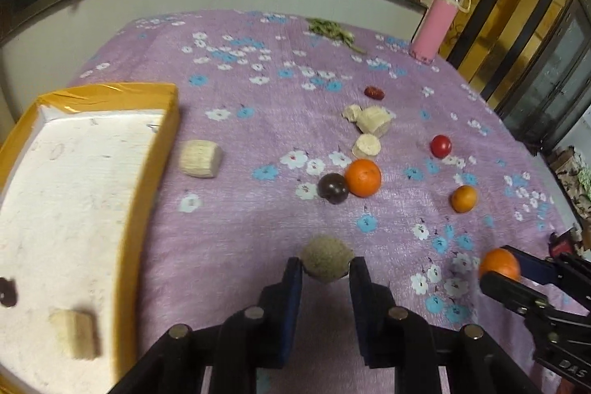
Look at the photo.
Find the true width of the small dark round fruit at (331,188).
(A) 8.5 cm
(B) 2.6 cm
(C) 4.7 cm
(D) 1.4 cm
(B)
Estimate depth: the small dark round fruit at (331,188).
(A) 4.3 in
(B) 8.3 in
(B)
